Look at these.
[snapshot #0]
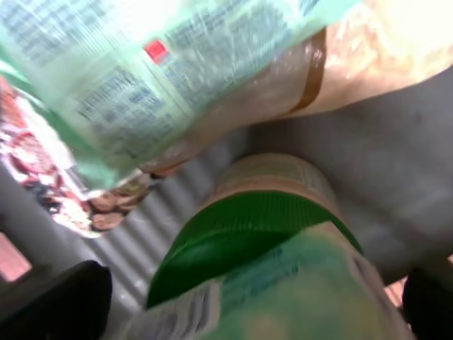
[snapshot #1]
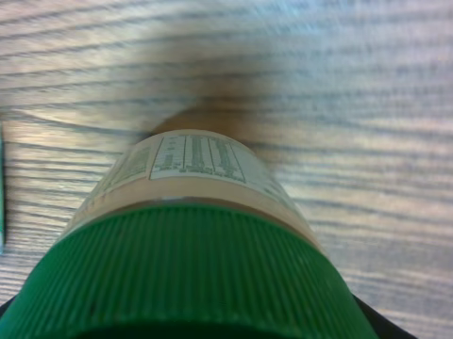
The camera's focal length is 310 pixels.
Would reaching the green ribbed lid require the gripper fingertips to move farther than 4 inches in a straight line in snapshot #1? No.
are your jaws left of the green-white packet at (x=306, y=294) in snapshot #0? Yes.
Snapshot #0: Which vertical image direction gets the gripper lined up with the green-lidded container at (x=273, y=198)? up
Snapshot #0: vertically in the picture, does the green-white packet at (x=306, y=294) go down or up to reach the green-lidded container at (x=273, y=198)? up
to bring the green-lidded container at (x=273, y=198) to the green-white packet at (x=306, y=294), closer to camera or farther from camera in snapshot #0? closer
